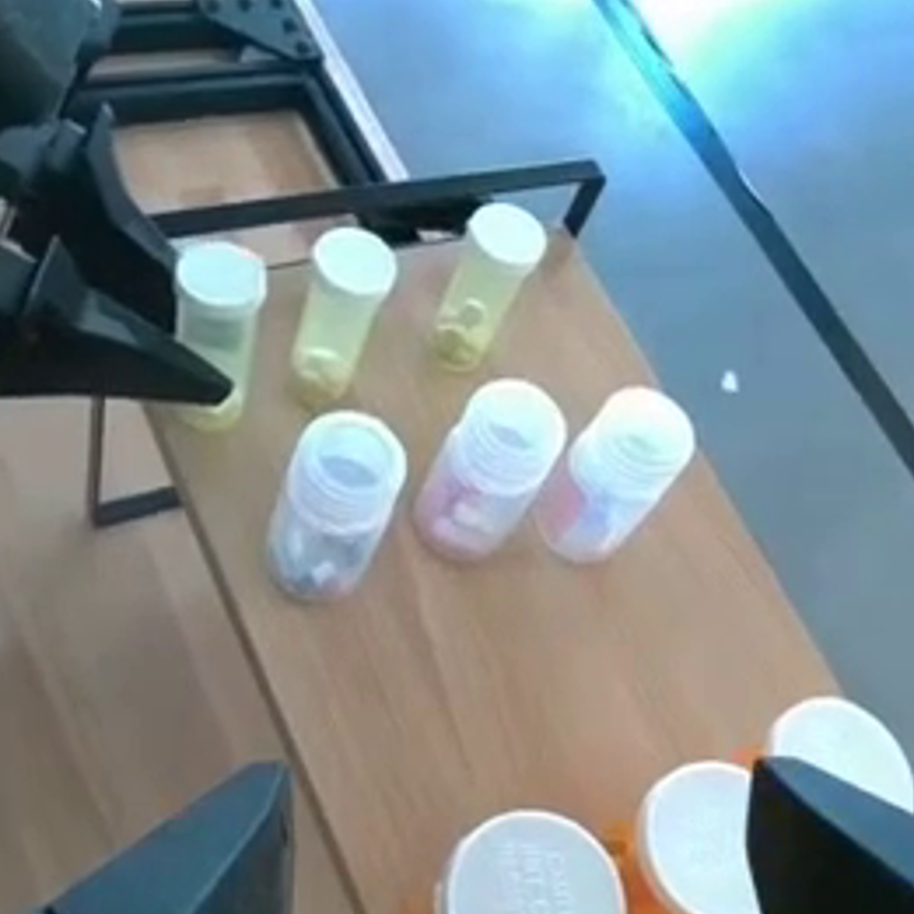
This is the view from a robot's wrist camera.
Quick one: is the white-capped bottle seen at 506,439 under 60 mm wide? Yep.
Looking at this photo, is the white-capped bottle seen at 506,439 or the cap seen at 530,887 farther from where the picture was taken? It's the white-capped bottle.
